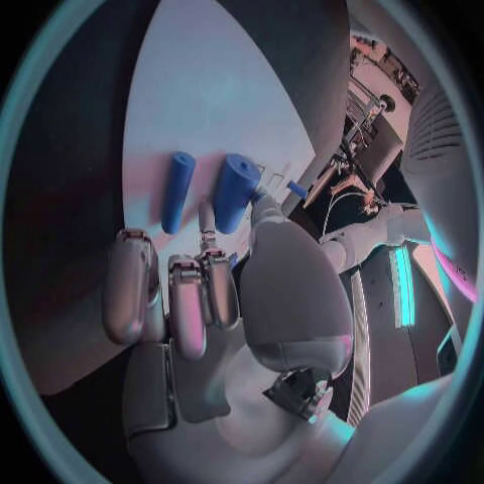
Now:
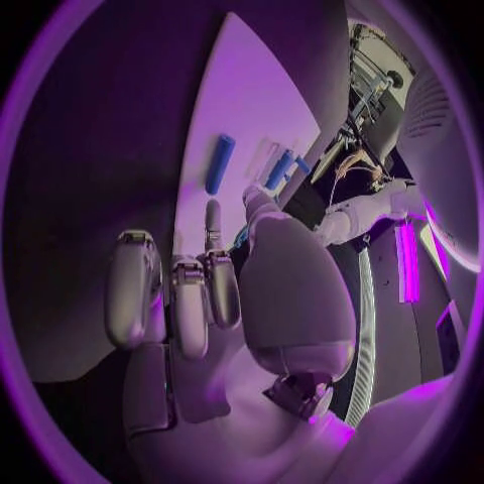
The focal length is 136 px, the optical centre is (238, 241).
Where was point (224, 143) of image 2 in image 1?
[179, 164]
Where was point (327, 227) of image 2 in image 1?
hidden
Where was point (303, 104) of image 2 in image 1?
[296, 120]
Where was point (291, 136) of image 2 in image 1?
[282, 159]
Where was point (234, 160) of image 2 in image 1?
[204, 187]
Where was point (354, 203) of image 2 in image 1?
[349, 231]
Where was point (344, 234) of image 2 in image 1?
[338, 266]
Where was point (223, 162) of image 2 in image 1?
[177, 192]
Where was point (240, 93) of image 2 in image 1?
[203, 93]
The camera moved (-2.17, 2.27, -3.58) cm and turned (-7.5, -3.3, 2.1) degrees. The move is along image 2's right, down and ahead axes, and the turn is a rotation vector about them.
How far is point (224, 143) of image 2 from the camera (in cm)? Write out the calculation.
Match in image 1: (179, 164)
Lens distortion: too large to triangulate
Estimated depth ≈ 10.4 cm
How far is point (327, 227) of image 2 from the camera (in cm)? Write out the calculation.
Match in image 1: hidden, so can't triangulate
Estimated depth ≈ 38.5 cm
